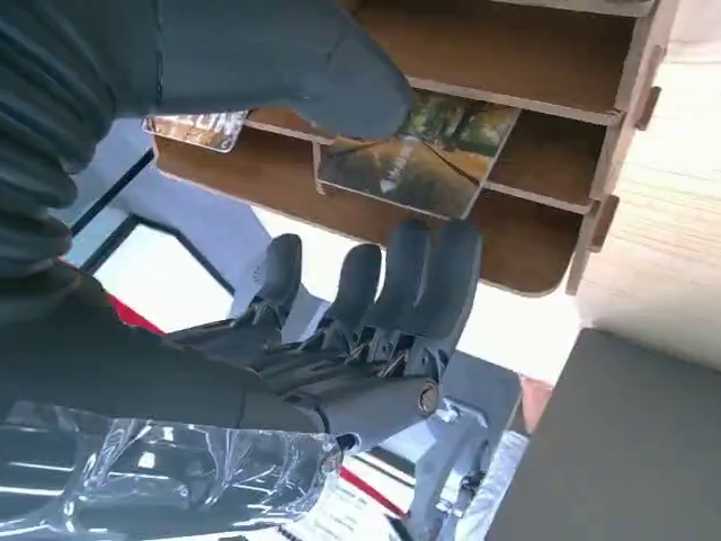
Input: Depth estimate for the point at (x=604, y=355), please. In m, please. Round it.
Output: 0.39
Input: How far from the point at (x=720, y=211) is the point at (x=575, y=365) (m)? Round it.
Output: 0.18
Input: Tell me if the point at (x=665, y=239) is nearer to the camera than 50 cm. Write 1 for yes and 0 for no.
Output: 1
